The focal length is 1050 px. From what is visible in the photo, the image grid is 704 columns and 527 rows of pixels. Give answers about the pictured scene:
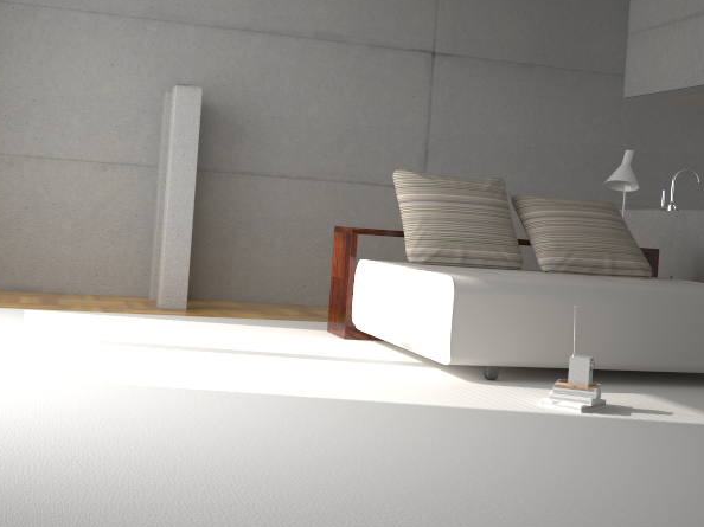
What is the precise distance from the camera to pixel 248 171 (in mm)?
8898

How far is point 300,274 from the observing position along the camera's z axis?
9091mm

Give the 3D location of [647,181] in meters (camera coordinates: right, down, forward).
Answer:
(2.82, -0.78, 10.04)

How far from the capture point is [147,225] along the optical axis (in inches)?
341

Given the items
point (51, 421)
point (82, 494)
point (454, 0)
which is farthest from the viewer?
point (454, 0)

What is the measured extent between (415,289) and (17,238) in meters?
4.10

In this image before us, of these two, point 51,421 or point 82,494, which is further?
point 51,421

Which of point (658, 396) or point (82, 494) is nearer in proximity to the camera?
point (82, 494)

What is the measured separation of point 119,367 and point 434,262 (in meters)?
2.34

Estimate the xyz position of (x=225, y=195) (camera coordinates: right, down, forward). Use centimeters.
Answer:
(-107, -57, 885)

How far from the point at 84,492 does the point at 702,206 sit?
8591 millimetres

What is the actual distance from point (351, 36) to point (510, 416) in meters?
5.42

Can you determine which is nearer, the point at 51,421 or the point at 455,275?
the point at 51,421

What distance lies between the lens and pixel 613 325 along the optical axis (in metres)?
5.47

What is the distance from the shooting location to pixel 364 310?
6.45 m

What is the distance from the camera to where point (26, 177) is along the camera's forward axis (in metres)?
8.36

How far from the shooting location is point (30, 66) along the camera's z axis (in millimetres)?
8314

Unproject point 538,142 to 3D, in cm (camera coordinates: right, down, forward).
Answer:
(172, -112, 968)

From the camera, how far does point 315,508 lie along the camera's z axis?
279 centimetres

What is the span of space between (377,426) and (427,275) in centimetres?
170

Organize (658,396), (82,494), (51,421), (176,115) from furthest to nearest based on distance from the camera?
(176,115) > (658,396) > (51,421) > (82,494)

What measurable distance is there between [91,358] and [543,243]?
3.04 meters

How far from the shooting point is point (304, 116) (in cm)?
901
